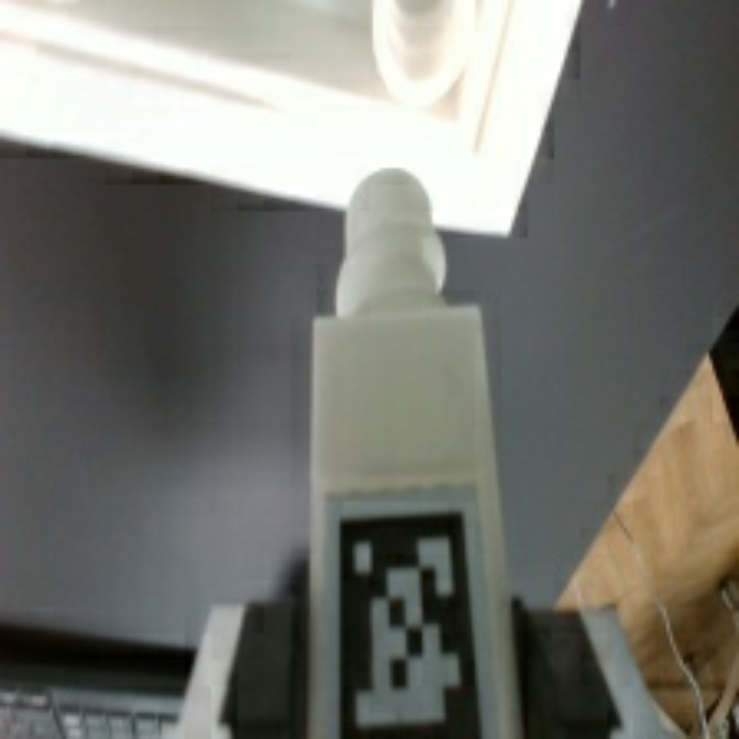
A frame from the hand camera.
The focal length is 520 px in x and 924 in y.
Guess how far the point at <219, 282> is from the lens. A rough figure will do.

It's roughly 25 centimetres from the lens.

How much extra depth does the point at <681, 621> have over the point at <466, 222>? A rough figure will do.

About 222 centimetres.

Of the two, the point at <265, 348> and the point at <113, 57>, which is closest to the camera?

The point at <113, 57>, I think.

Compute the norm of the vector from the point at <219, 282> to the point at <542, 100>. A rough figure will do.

Straight line: 15 centimetres.

